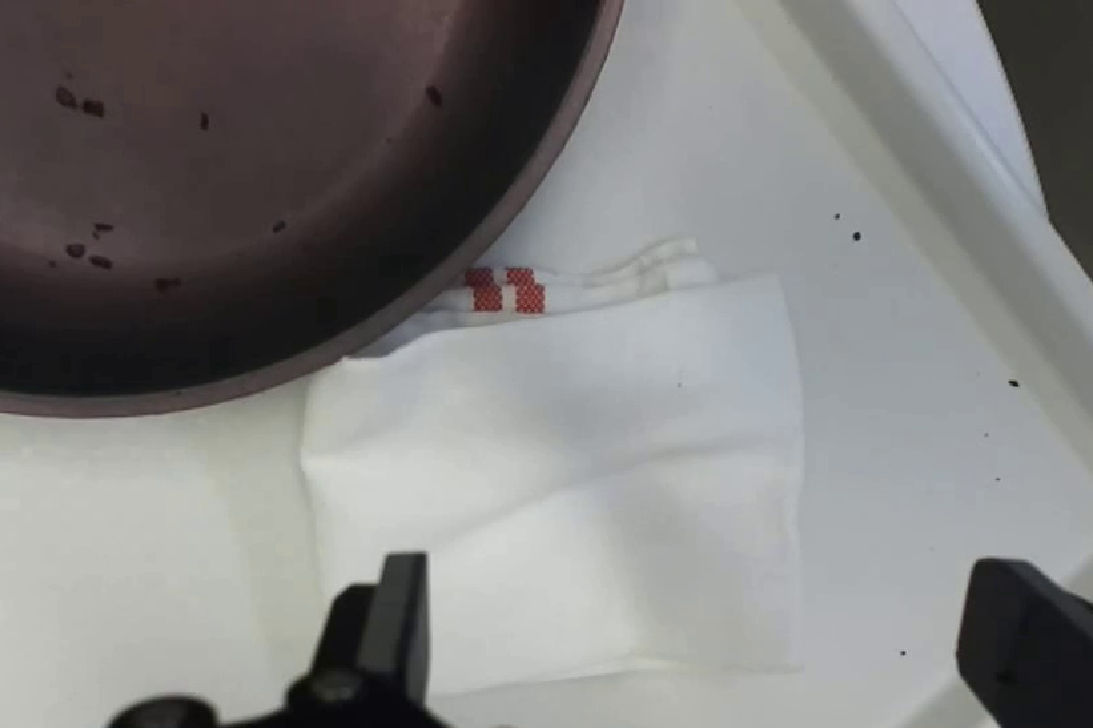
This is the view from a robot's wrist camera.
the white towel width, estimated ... 7.0 inches.
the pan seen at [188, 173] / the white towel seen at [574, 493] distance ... 6.7 inches.
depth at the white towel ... 13.9 inches.
